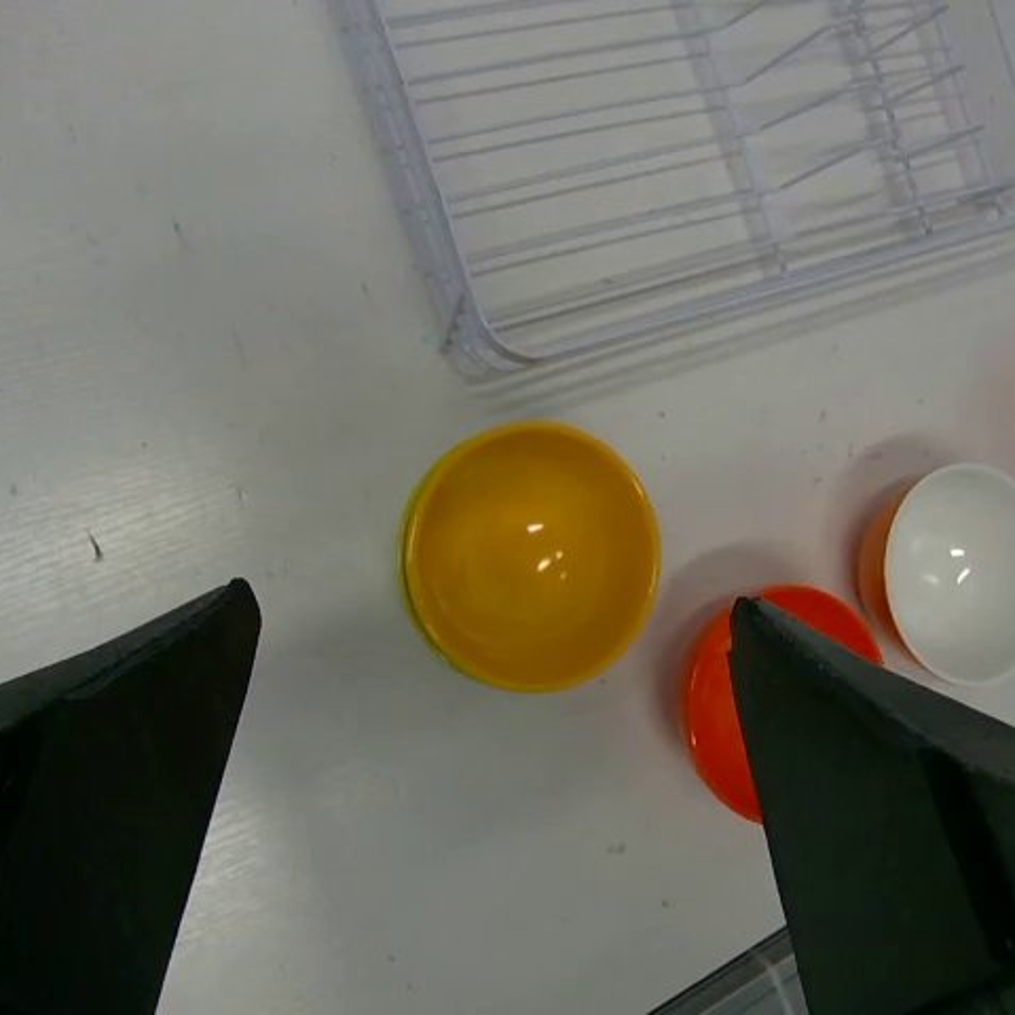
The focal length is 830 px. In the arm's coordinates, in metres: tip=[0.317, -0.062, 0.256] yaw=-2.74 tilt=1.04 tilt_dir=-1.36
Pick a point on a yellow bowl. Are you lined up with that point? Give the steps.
Yellow bowl: at (529, 555)
Spot straight below the gripper: (345, 613)
Gap right in the image ≈ 0.080 m
Gap up in the image ≈ 0.028 m
Image right, in the arm's axes = (cos(yaw), sin(yaw)) = (cos(-2.74), sin(-2.74)) = (-0.920, -0.391)
Image up, in the arm's axes = (-sin(yaw), cos(yaw)) = (0.391, -0.920)
Move = gap right × image right + gap up × image up = 0.080 × (-0.920, -0.391) + 0.028 × (0.391, -0.920) = (-0.063, -0.057) m
New position = tip + move = (0.317, -0.062) + (-0.063, -0.057) = (0.254, -0.119) m
Length of the move = √((-0.063)² + (-0.057)²) = 0.085 m
Lined up (within 0.02 m)? 0.085 ≥ 0.02, so no
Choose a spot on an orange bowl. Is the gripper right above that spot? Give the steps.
Orange bowl: at (711, 724)
Spot straight below the gripper: (345, 613)
Gap right in the image ≈ 0.175 m
Gap up in the image ≈ -0.051 m
Image right, in the arm's axes = (cos(yaw), sin(yaw)) = (cos(-2.74), sin(-2.74)) = (-0.920, -0.391)
Image up, in the arm's axes = (-sin(yaw), cos(yaw)) = (0.391, -0.920)
Move = gap right × image right + gap up × image up = 0.175 × (-0.920, -0.391) + (-0.051) × (0.391, -0.920) = (-0.181, -0.022) m
New position = tip + move = (0.317, -0.062) + (-0.181, -0.022) = (0.136, -0.084) m
Length of the move = √((-0.181)² + (-0.022)²) = 0.182 m
Lined up (within 0.02 m)? 0.182 ≥ 0.02, so no
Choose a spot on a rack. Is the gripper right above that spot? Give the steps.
Rack: at (618, 170)
Spot straight below the gripper: (345, 613)
Gap right in the image ≈ 0.134 m
Gap up in the image ≈ 0.239 m
Image right, in the arm's axes = (cos(yaw), sin(yaw)) = (cos(-2.74), sin(-2.74)) = (-0.920, -0.391)
Image up, in the arm's axes = (-sin(yaw), cos(yaw)) = (0.391, -0.920)
Move = gap right × image right + gap up × image up = 0.134 × (-0.920, -0.391) + 0.239 × (0.391, -0.920) = (-0.030, -0.272) m
New position = tip + move = (0.317, -0.062) + (-0.030, -0.272) = (0.287, -0.334) m
Length of the move = √((-0.030)² + (-0.272)²) = 0.274 m
Lined up (within 0.02 m)? 0.274 ≥ 0.02, so no
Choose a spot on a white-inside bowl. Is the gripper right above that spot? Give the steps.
White-inside bowl: at (971, 571)
Spot straight below the gripper: (345, 613)
Gap right in the image ≈ 0.354 m
Gap up in the image ≈ 0.029 m
Image right, in the arm's axes = (cos(yaw), sin(yaw)) = (cos(-2.74), sin(-2.74)) = (-0.920, -0.391)
Image up, in the arm's axes = (-sin(yaw), cos(yaw)) = (0.391, -0.920)
Move = gap right × image right + gap up × image up = 0.354 × (-0.920, -0.391) + 0.029 × (0.391, -0.920) = (-0.314, -0.165) m
New position = tip + move = (0.317, -0.062) + (-0.314, -0.165) = (0.003, -0.227) m
Length of the move = √((-0.314)² + (-0.165)²) = 0.355 m
Lined up (within 0.02 m)? 0.355 ≥ 0.02, so no
